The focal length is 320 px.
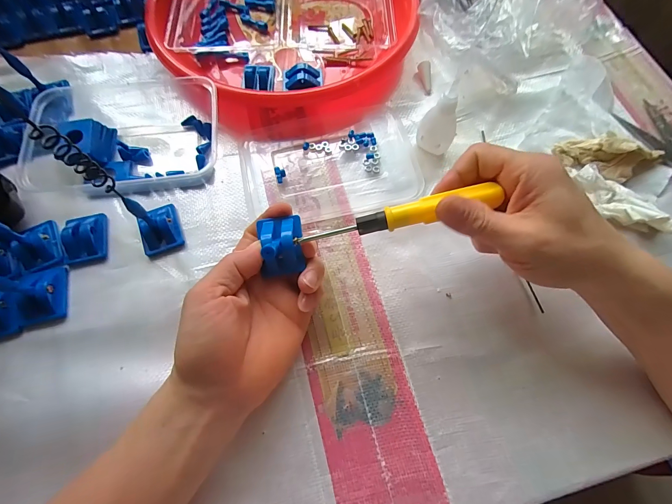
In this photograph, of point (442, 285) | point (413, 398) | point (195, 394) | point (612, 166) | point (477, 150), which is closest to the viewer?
point (195, 394)

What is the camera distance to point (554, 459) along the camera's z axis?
0.749 ft

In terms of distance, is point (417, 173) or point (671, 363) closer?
point (671, 363)

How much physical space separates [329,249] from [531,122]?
0.261 metres

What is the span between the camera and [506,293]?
27.0cm

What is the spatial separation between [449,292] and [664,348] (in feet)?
0.438

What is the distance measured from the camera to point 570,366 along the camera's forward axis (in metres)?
0.251

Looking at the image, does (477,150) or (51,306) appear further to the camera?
(51,306)

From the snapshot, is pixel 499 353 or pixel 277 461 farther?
pixel 499 353

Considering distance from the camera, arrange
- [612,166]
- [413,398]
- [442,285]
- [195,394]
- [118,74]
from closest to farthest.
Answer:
[195,394]
[413,398]
[442,285]
[612,166]
[118,74]

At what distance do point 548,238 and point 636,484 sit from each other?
4.638 ft

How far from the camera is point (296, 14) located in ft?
1.311

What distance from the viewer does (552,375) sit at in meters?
0.250

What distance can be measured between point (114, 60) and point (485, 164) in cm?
43.6

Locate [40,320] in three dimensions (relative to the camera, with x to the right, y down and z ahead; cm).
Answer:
(-24.1, 5.6, 25.9)

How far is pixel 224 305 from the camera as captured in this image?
7.91 inches

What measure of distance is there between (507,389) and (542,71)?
14.41 inches

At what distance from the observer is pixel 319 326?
0.262 m

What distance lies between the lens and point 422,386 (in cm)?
24.5

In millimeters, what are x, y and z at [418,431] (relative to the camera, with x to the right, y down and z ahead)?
(60, 131, 232)

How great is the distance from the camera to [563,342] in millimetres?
255

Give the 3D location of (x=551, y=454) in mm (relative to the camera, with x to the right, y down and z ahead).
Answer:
(155, 146, 229)

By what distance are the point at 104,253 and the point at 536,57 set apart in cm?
51.5
